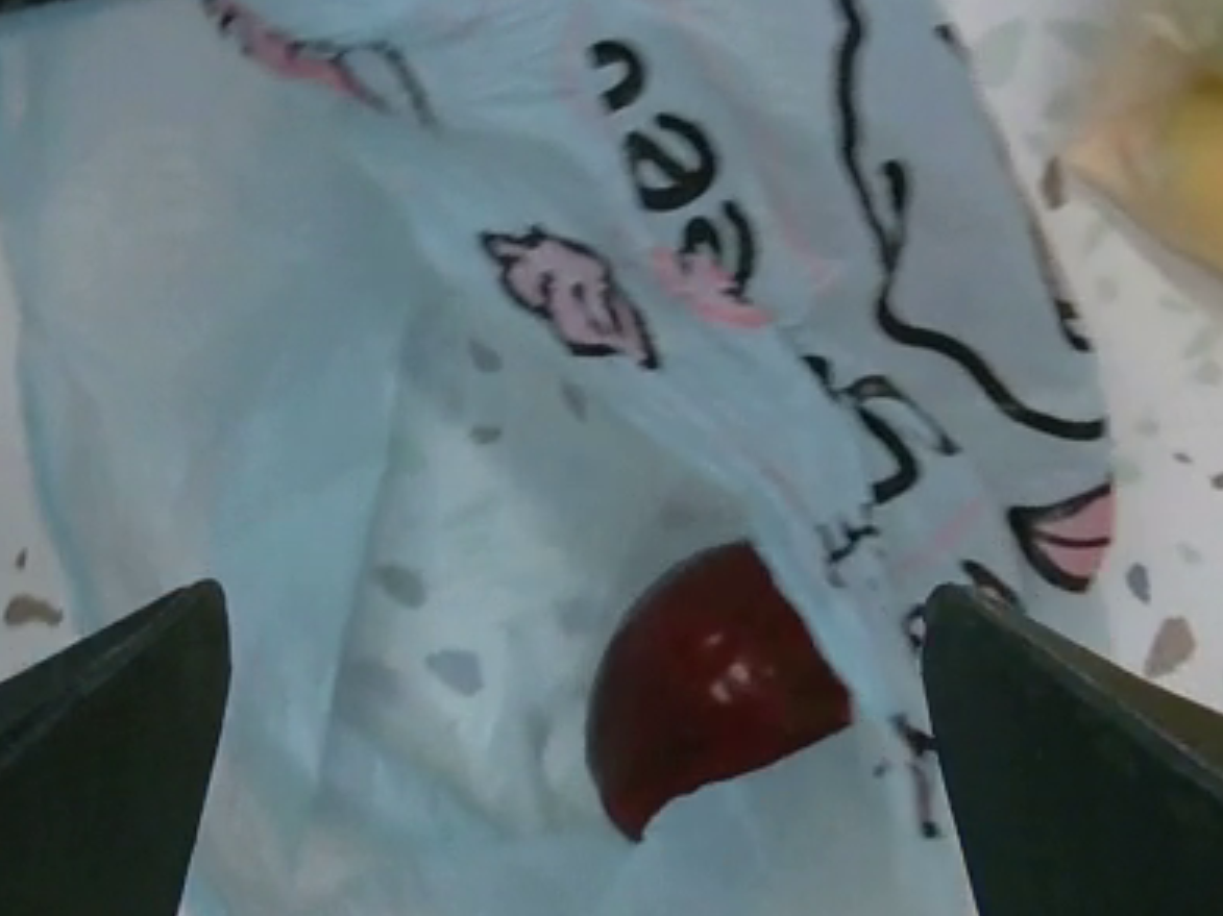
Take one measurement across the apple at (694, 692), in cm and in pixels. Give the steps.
Actual size ≈ 5.5 cm
Edges: (643, 597), (740, 776)
Size in the image = √((740 − 643)² + (776 − 597)²) = 204 px
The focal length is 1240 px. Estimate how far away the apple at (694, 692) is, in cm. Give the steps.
Depth = focal length × actual size ÷ size in the image = 1240 × 5.5 ÷ 204 = 33.4 cm
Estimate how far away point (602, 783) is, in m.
0.33
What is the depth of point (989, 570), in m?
0.27
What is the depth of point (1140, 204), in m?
0.37
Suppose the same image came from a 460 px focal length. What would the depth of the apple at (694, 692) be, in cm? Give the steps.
Depth = focal length × actual size ÷ size in the image = 460 × 5.5 ÷ 204 = 12.4 cm
